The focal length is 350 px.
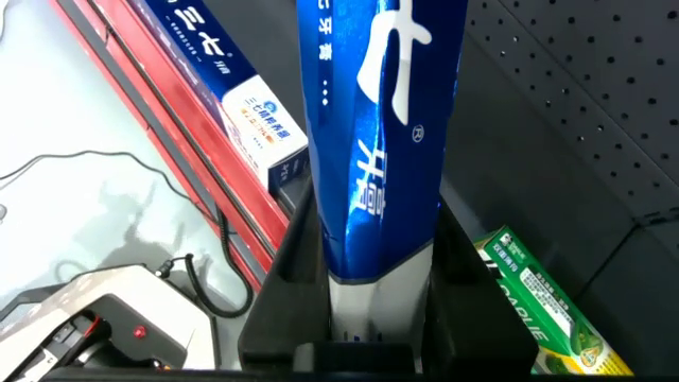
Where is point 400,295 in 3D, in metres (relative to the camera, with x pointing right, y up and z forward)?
(0.014, -0.022, 0.076)

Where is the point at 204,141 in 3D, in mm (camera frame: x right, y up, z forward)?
(-122, 50, 335)

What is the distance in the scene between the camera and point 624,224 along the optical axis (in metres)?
0.358

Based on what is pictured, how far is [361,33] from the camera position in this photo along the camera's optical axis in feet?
0.190

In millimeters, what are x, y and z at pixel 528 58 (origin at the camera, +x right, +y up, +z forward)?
(207, 143, 369)

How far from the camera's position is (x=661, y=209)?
34.2cm

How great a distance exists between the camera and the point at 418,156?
2.63 inches

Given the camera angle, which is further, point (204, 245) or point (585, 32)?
point (204, 245)

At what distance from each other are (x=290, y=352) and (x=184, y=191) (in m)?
1.226

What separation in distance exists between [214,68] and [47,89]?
1317mm

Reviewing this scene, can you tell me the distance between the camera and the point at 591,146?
0.363 m

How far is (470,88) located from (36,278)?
4.346 ft

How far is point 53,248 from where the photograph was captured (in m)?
1.117

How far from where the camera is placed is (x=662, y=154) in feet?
1.054

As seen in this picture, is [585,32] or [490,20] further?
[490,20]

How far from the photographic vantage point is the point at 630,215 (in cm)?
36.2

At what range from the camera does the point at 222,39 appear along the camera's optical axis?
275 mm

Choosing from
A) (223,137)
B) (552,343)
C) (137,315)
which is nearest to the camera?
(552,343)

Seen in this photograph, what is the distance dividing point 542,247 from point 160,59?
0.406m

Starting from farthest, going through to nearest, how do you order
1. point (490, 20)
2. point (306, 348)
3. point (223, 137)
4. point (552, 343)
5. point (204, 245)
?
point (204, 245), point (490, 20), point (223, 137), point (552, 343), point (306, 348)

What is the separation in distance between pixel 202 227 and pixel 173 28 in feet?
3.197

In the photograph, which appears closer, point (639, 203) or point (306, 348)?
point (306, 348)

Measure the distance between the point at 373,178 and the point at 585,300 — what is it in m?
0.361
